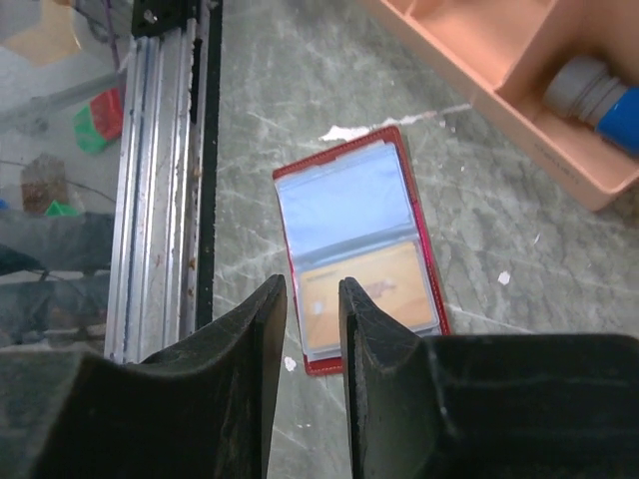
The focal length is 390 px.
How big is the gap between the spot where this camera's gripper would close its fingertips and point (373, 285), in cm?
11.5

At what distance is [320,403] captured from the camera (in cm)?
27.4

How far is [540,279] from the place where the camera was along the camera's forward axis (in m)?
0.231

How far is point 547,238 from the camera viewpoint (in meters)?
0.234

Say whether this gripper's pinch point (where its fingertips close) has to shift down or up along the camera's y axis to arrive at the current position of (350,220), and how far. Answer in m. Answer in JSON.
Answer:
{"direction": "up", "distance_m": 0.028}

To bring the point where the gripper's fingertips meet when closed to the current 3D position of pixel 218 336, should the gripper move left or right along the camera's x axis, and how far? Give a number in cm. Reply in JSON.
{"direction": "left", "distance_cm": 2.2}

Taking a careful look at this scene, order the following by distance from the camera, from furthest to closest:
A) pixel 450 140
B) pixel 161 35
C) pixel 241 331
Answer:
pixel 161 35
pixel 450 140
pixel 241 331

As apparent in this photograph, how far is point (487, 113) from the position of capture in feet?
0.818

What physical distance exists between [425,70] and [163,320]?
0.971ft

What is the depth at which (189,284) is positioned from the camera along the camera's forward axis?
0.350 m

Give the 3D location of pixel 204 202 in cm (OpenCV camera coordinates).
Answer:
(-11.1, -3.1, 35.5)

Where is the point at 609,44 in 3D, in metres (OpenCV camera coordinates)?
(0.144, -0.098, 0.198)

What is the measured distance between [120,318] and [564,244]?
1.198ft

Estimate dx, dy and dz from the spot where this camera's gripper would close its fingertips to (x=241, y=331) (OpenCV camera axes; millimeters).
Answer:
(-17, 5, -58)

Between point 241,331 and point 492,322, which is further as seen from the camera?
point 492,322

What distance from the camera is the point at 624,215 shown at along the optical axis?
0.220 metres

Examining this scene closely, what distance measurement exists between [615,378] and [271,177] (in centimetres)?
30.4

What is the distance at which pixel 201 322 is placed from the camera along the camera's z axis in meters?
0.341

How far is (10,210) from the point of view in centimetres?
56.2

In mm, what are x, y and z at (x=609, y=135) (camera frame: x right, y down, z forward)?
(155, -56, 212)

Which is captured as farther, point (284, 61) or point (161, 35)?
point (161, 35)

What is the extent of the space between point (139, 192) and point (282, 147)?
159mm

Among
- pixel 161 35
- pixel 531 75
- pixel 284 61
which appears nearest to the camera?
pixel 531 75

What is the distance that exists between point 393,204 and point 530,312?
0.107 metres

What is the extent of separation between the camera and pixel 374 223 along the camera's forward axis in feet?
0.880

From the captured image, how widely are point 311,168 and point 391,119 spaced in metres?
0.069

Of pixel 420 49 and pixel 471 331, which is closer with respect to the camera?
pixel 471 331
